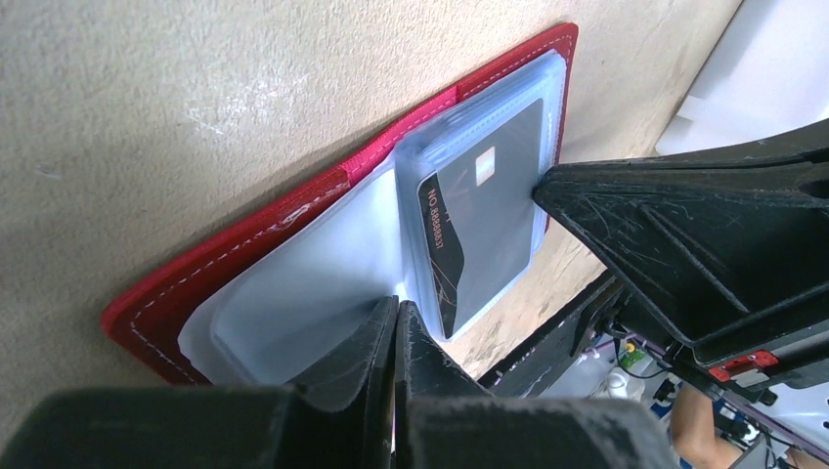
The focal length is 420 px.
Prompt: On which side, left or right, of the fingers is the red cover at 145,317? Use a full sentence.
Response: With the gripper as reference, the red cover at 145,317 sits to the left.

